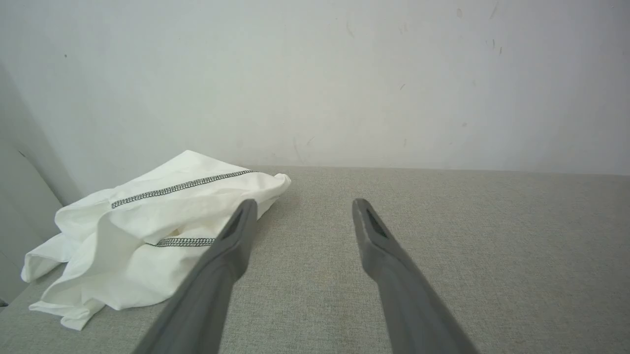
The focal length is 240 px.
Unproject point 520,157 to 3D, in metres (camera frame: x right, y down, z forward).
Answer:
(0.504, -0.075, 0.574)

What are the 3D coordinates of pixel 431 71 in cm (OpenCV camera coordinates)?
(24.2, -24.2, 49.2)

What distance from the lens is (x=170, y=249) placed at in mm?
222

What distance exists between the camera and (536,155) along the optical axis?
567 millimetres

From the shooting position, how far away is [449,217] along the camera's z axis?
31.2 cm

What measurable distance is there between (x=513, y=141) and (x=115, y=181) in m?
1.11

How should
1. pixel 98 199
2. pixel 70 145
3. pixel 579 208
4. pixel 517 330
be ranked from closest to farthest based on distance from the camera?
1. pixel 517 330
2. pixel 98 199
3. pixel 579 208
4. pixel 70 145

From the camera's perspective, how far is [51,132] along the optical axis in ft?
2.16

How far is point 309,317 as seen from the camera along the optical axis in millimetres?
212

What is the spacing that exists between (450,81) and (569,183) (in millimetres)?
284

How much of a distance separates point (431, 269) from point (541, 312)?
0.10m

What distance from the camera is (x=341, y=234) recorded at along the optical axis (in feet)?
0.96

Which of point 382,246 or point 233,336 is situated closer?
point 382,246

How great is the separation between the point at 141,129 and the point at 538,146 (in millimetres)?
1000

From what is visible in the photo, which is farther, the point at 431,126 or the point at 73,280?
the point at 431,126

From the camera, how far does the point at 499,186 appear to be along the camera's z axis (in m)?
0.38

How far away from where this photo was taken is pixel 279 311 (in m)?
0.22

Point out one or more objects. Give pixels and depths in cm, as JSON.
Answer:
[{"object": "garment", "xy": [148, 236], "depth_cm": 21.5}]
